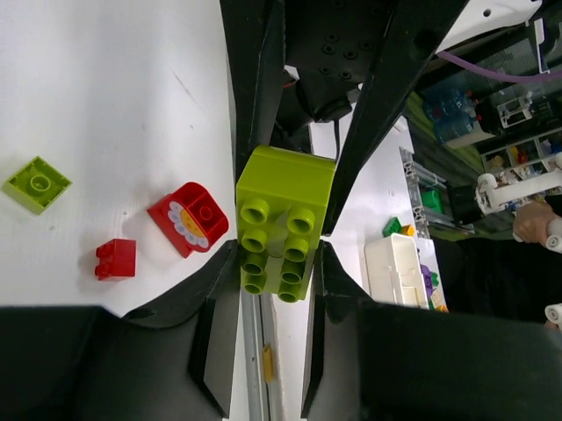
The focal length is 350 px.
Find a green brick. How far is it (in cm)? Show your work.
Position in the image: (36, 186)
Edge pixels: (19, 202), (53, 167)
Span in pixels = √((53 - 19)² + (202 - 167)²) = 49 px
Physical span ≈ 3.5 cm
Distance from the camera = focal length × physical span / span in pixels = 350 × 3.5 / 49 = 25.0 cm
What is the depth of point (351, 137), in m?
0.12
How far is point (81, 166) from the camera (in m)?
0.31
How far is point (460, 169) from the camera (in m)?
4.45
